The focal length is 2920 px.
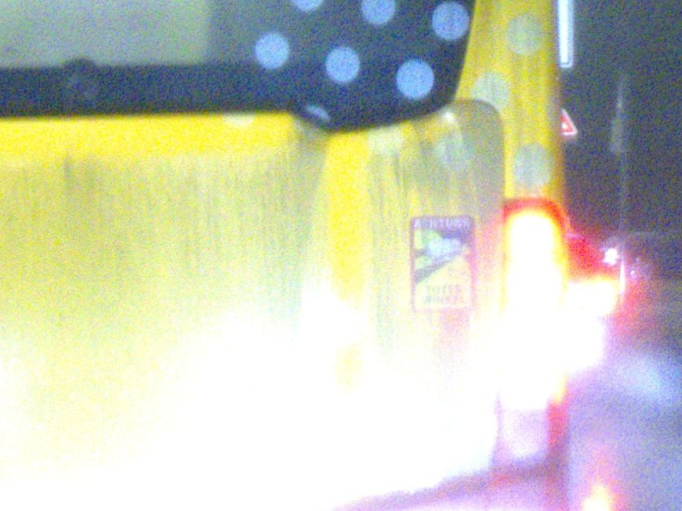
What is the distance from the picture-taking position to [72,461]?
7.12 m

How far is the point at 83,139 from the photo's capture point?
712 cm

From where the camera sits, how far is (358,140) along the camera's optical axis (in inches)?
284

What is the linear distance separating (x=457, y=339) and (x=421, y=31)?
76 cm

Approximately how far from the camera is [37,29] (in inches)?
280

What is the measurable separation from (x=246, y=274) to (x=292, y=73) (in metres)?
0.50

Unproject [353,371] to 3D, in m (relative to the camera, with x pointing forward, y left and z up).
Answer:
(7.15, -0.03, -0.28)

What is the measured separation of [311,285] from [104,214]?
0.53m

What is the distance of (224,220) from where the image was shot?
712cm

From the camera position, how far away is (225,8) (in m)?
7.12

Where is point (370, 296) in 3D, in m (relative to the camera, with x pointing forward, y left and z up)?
(7.16, -0.07, -0.10)

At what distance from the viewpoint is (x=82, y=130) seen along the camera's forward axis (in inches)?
281

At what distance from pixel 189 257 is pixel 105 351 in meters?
0.31

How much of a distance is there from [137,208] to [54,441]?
23.6 inches

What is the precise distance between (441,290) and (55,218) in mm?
963

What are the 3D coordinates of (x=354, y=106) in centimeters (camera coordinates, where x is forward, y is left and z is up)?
(715, -3, 36)

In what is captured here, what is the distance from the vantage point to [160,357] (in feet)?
23.4

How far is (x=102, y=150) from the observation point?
7117 mm
